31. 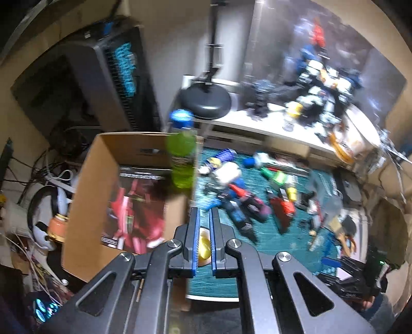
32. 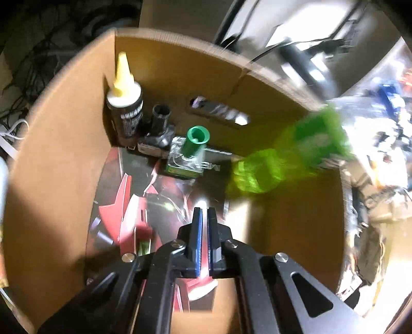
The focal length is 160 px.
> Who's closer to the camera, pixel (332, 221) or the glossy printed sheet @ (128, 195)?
Checking pixel (332, 221) against the glossy printed sheet @ (128, 195), the one with less depth is pixel (332, 221).
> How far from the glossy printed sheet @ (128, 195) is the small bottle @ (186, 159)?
distance from the small bottle @ (186, 159) to the glossy printed sheet @ (128, 195) is roughly 8.8 cm
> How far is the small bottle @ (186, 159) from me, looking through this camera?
The scene depth at the small bottle @ (186, 159) is 20.0 cm.
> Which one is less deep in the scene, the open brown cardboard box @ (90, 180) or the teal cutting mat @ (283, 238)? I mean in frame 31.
From the camera's viewpoint, the closer of the open brown cardboard box @ (90, 180) and the teal cutting mat @ (283, 238) is the open brown cardboard box.
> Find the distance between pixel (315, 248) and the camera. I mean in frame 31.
The camera's distance to pixel (315, 248) comes out to 37.9 cm.
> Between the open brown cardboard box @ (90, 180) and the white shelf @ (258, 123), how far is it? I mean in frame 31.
A string stretched from the white shelf @ (258, 123) to the open brown cardboard box @ (90, 180) would measure 45.6 cm.
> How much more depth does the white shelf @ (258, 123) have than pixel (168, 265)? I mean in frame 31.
Taking pixel (168, 265) as the reference, the white shelf @ (258, 123) is farther away by 33.2 cm.
